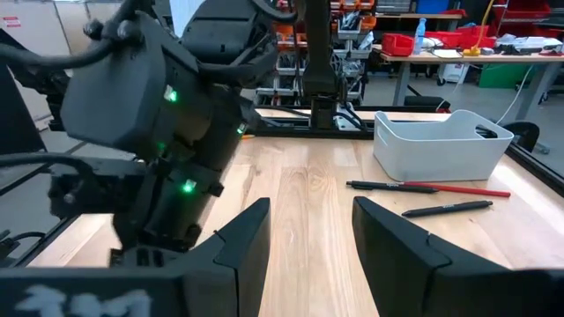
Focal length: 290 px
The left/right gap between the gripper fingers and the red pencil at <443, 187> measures 24.6 centimeters to the right.
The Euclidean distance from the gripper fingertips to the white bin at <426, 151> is 39.7 centimeters.
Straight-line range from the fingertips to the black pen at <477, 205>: 41.2 centimeters.
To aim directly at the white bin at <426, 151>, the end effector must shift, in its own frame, down.
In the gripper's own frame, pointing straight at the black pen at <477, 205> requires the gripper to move down.
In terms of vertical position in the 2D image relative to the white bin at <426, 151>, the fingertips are further down.
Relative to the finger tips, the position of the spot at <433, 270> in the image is lower.
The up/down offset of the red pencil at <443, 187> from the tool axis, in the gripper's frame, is 14.6 centimeters down.
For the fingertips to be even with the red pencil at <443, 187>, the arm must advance 31.4 centimeters.
